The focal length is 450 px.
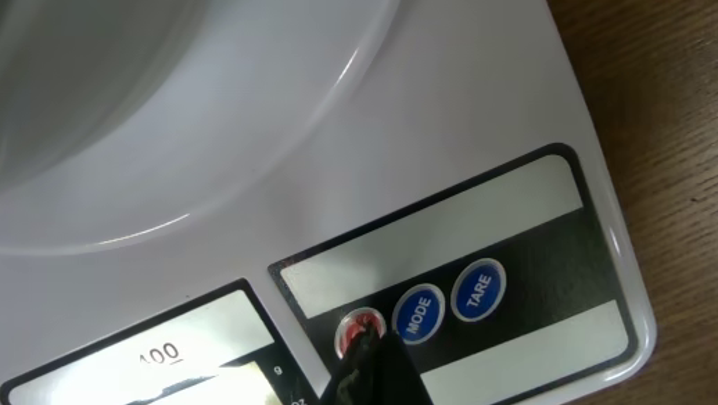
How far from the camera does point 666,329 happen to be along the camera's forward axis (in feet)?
0.371

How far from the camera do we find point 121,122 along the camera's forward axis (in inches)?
3.57

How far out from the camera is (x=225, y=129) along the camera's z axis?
0.295ft

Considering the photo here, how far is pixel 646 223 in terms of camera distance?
10.9cm

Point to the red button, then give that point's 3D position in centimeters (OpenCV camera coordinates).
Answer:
[348, 330], at (-0.2, 2.9, 10.2)

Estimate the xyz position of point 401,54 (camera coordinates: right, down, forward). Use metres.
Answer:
(0.008, -0.028, 0.086)

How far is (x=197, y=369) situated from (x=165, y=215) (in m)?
0.038

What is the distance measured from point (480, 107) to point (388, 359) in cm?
5.1

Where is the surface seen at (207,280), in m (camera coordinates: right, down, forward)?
(-0.033, 0.017, 0.100)

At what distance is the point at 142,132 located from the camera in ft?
0.299

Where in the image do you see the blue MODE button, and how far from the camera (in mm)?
(417,316), 100 mm

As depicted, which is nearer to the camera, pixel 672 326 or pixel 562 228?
pixel 562 228

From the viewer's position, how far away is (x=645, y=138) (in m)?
0.106

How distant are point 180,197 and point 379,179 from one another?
40 millimetres

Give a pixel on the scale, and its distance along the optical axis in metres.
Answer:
(524, 246), 0.094 metres

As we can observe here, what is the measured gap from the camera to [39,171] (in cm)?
9.3

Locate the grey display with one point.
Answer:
(150, 379)

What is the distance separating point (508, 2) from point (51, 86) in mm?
89

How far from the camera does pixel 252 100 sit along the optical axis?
0.289 ft

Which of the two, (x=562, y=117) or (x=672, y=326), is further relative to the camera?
(x=672, y=326)
